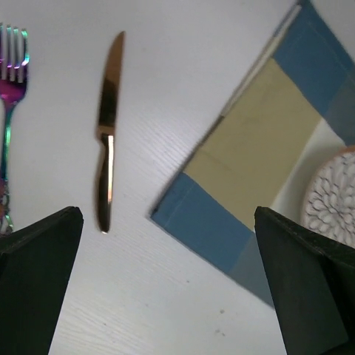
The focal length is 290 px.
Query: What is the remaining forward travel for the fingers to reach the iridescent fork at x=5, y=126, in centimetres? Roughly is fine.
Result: 13 centimetres
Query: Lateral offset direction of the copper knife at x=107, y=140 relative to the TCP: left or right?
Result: Left
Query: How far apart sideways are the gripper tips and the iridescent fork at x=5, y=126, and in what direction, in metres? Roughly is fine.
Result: Left 0.16 metres
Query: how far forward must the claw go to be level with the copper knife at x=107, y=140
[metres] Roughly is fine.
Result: 0.15 metres
